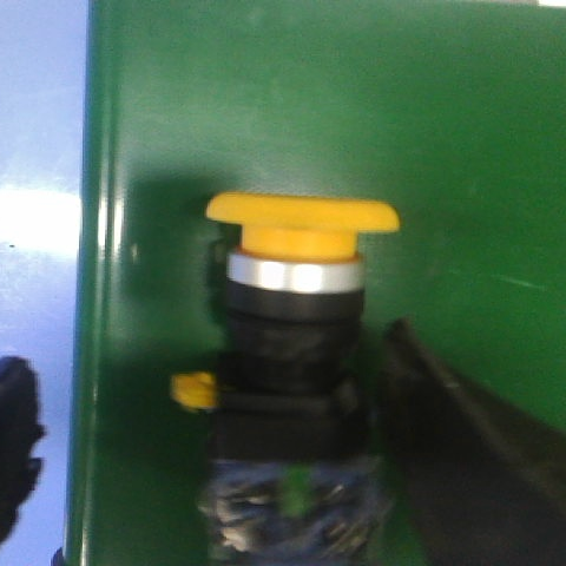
[request] Robot, how far forward along the gripper's axis is the green tray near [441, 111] from your fingertips? I need it in mm. Just the number.
[reply] 44
[request] Check the wrist cam and decide if the hand goes up or down to aim at the green tray.
[reply] up
[request] How much left-right adjustment before the fingers are lined up with the green tray? I need it in mm.
[reply] 56 to the right
